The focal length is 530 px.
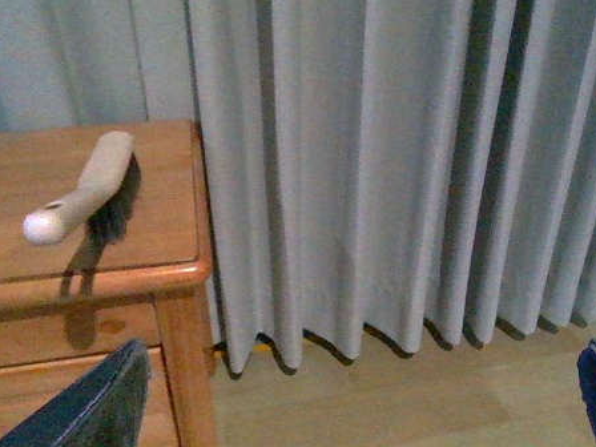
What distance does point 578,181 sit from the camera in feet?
3.162

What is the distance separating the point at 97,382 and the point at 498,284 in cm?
101.0

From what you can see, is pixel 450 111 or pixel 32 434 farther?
pixel 450 111

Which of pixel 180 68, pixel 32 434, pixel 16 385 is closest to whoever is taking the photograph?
pixel 32 434

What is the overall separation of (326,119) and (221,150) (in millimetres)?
176

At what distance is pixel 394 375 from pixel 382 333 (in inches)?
4.72

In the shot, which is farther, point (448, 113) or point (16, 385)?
point (448, 113)

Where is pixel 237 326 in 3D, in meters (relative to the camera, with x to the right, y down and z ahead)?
(-0.107, 0.184, 0.941)

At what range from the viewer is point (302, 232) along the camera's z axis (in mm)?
932

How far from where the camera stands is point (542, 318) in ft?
3.687

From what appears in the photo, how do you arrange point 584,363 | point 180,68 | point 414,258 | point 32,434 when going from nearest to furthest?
1. point 32,434
2. point 584,363
3. point 180,68
4. point 414,258

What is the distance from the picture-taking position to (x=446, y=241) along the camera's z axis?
3.198 feet

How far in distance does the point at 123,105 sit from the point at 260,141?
0.683 feet

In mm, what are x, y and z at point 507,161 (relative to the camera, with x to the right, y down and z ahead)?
(352, -104, 879)

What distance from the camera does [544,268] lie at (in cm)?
100.3

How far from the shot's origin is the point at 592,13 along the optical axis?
781 mm

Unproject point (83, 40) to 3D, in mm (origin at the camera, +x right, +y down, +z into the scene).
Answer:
(-299, -254, 752)

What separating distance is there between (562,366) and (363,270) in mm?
447

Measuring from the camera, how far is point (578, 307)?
1126 mm

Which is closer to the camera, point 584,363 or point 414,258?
point 584,363

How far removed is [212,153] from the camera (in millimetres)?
788

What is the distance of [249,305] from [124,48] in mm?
465

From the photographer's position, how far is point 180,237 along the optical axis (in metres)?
0.497
